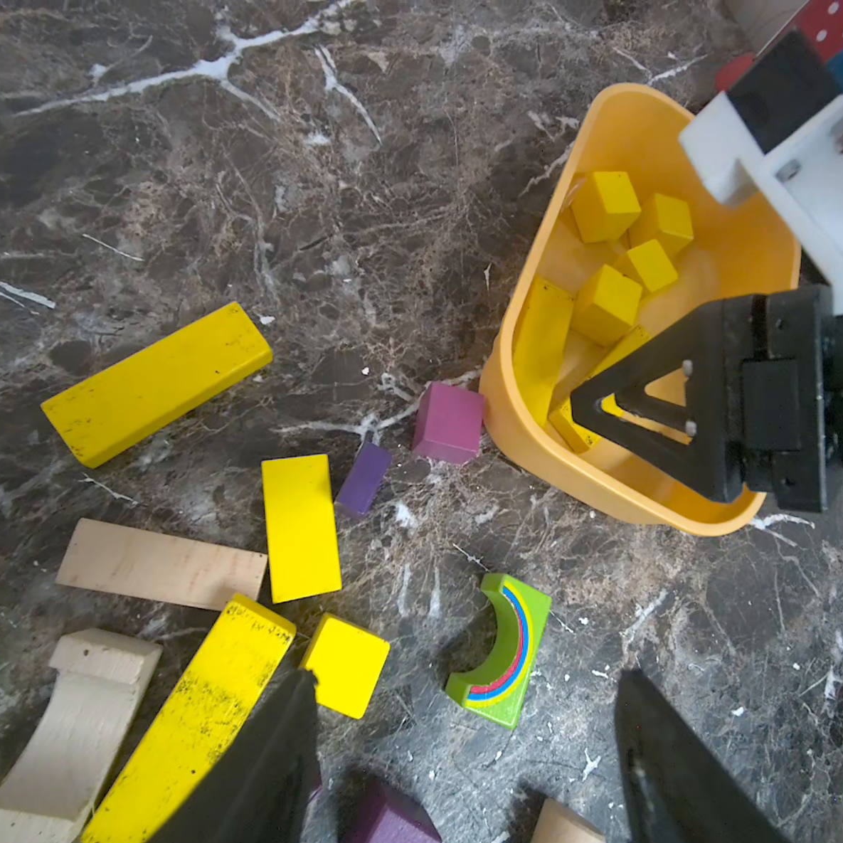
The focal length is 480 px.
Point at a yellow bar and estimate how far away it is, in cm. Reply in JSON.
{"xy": [122, 404], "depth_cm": 20.9}
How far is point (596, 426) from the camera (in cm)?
22.0
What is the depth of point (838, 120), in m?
0.16
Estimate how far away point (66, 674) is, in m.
0.18
